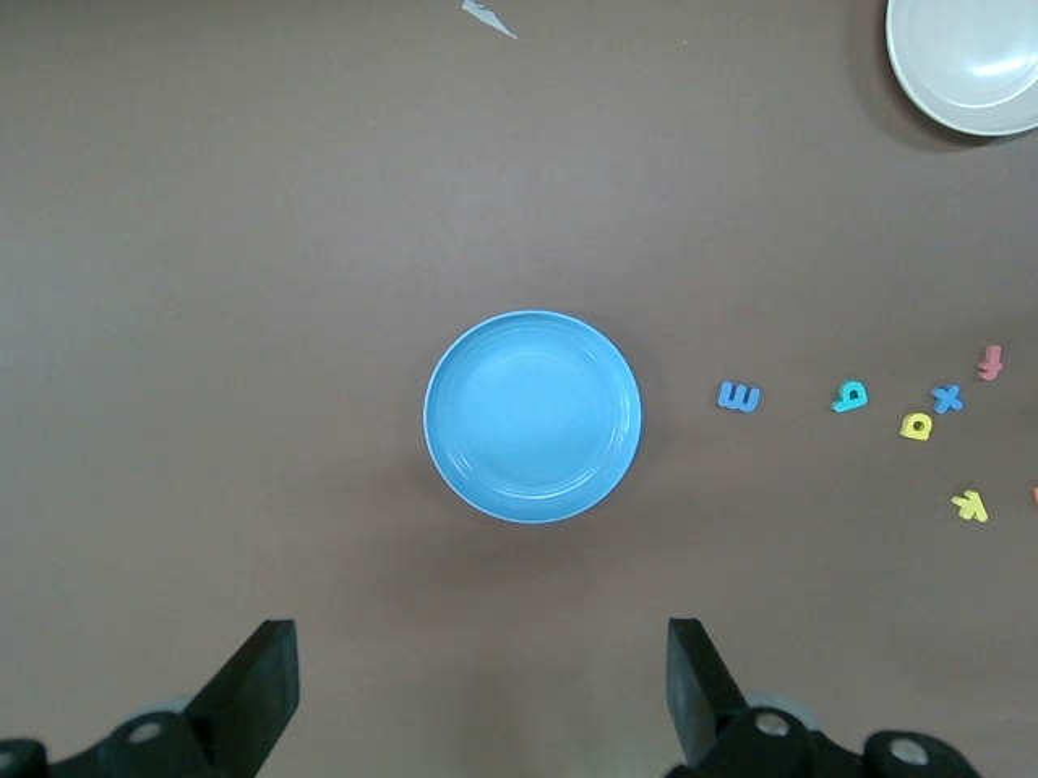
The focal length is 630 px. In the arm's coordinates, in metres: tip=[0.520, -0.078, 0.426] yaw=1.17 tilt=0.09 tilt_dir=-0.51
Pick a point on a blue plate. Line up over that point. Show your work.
Blue plate: pixel (531, 397)
Spot straight below the gripper: (517, 381)
Gap right in the picture ≈ 0.012 m
Gap up in the picture ≈ -0.016 m
Picture right, in the arm's axes = (cos(yaw), sin(yaw)) = (cos(1.17), sin(1.17)) = (0.390, 0.921)
Picture up, in the arm's axes = (-sin(yaw), cos(yaw)) = (-0.921, 0.390)
Move = gap right × picture right + gap up × picture up = 0.012 × (0.390, 0.921) + (-0.016) × (-0.921, 0.390) = (0.019, 0.005) m
New position = tip + move = (0.520, -0.078) + (0.019, 0.005) = (0.539, -0.073) m
Length of the move = √(0.019² + 0.005²) = 0.01965 m
Lined up before moving (within 0.02 m)? 0.01965 < 0.02, so yes
